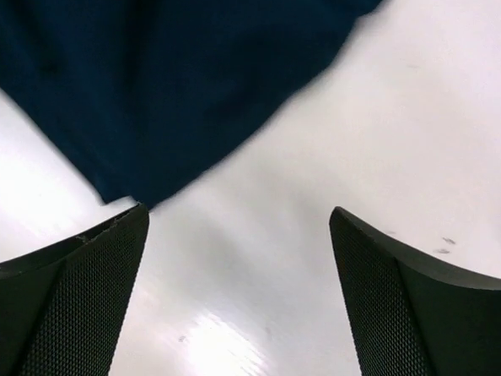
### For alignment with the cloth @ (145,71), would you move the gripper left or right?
left

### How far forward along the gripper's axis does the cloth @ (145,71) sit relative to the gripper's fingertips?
0.108 m

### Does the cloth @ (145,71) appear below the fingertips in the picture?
no

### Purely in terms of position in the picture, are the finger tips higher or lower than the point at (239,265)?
higher

